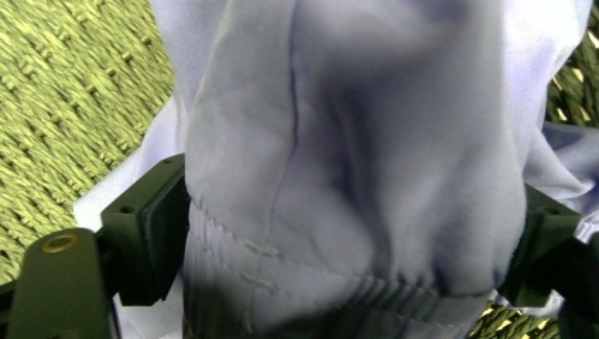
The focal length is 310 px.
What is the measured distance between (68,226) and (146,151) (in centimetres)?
5.9

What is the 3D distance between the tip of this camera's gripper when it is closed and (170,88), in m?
0.07

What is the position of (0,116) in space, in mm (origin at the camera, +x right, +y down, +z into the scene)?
(-129, -23, 132)

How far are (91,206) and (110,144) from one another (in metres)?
0.03

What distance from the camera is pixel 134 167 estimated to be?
12.4 cm

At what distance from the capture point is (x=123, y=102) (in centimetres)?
13.4

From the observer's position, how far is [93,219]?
4.92 inches

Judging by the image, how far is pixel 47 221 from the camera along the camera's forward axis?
13.9 centimetres

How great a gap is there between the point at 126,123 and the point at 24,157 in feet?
0.15

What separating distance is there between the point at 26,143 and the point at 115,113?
41mm

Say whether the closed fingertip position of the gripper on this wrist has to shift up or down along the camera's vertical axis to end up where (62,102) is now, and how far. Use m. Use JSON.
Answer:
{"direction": "up", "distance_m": 0.024}

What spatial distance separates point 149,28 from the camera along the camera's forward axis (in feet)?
0.42

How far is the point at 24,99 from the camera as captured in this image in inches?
5.17

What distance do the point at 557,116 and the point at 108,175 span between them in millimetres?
199

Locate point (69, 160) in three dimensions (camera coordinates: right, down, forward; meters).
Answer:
(-0.102, -0.004, 0.136)

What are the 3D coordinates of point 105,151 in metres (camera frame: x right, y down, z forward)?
(-0.087, -0.008, 0.136)

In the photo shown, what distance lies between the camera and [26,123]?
13.2cm

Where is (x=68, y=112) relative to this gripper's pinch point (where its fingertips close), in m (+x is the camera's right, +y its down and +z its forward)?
(-0.105, -0.020, 0.024)

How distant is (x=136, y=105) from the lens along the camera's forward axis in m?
0.13

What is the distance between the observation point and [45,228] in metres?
0.14

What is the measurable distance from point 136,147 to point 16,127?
0.05 metres
